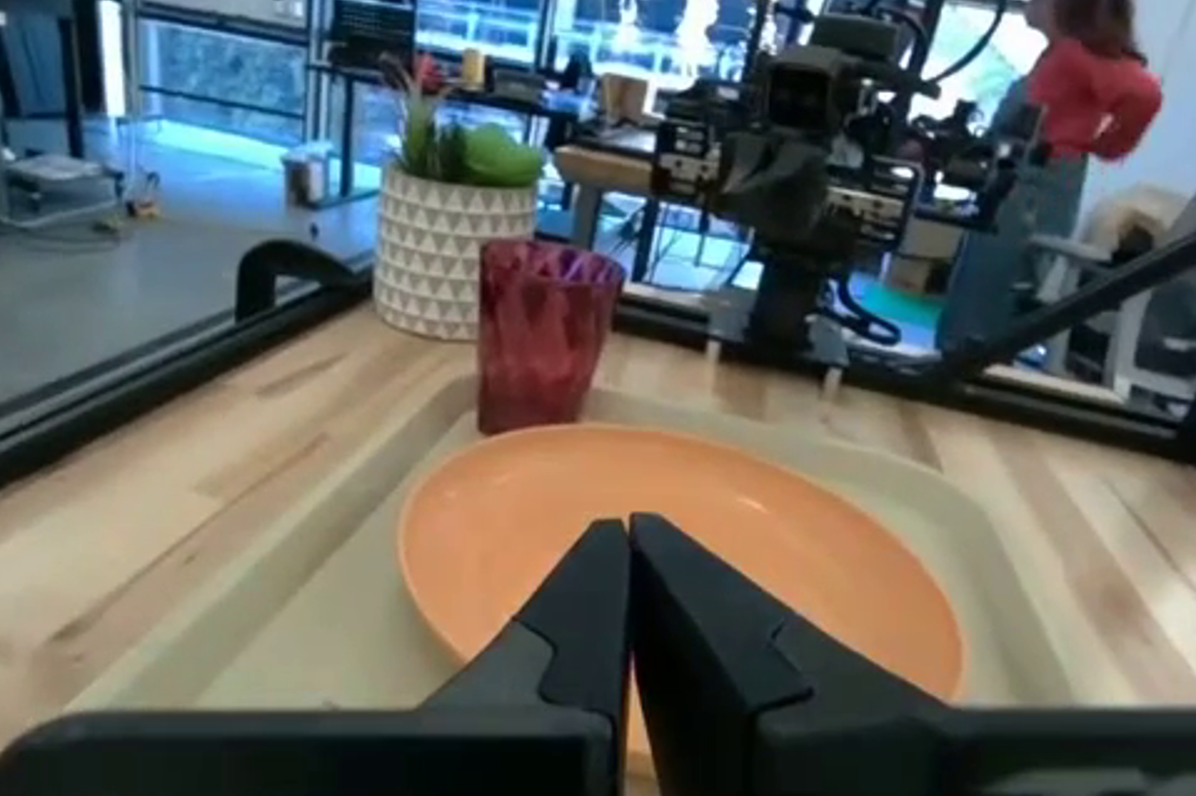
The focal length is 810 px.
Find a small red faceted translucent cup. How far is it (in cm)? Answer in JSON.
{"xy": [550, 285], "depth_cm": 46.5}
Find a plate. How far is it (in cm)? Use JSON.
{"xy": [500, 510], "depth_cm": 40.2}
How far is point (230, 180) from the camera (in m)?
5.063
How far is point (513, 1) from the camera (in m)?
4.366
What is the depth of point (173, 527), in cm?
36.6
